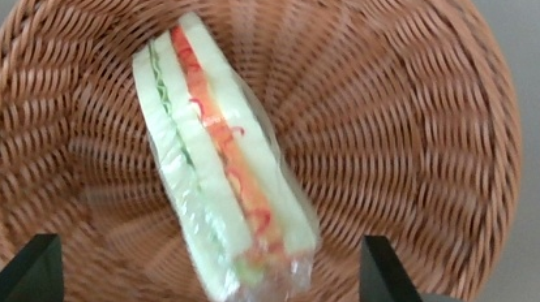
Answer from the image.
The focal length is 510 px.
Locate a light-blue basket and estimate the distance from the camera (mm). I'd need a view that shows the light-blue basket, and this one doesn't.
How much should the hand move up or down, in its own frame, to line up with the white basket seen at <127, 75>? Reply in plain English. I don't see the white basket anywhere in the frame.
